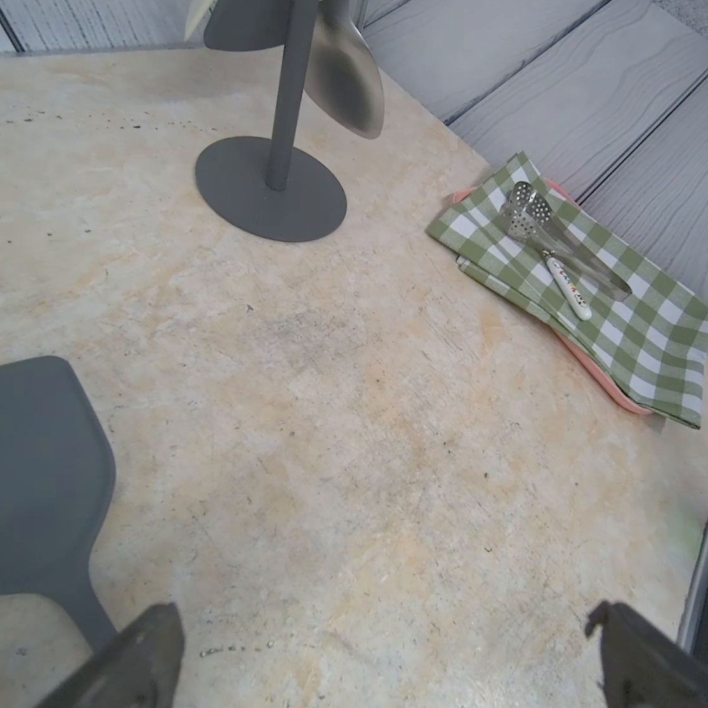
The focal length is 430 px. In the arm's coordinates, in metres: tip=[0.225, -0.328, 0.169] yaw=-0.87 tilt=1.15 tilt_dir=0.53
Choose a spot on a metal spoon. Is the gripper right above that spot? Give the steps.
Metal spoon: pixel (350, 65)
Where the gripper would land: (268, 676)
Gap right in the image ≈ -0.010 m (measured parallel to the ground, though from here the point appears right of the landing spot)
Gap up in the image ≈ 0.360 m
Image right, in the arm's axes = (cos(yaw), sin(yaw)) = (cos(-0.87), sin(-0.87)) = (0.645, -0.764)
Image up, in the arm's axes = (-sin(yaw), cos(yaw)) = (0.764, 0.645)
Move = gap right · image right + gap up · image up = -0.010 · (0.645, -0.764) + 0.360 · (0.764, 0.645) = (0.269, 0.240) m
New position = tip + move = (0.225, -0.328) + (0.269, 0.240) = (0.494, -0.088) m
Length of the move = √(0.269² + 0.240²) = 0.361 m
Lined up (within 0.02 m)? 0.361 ≥ 0.02, so no
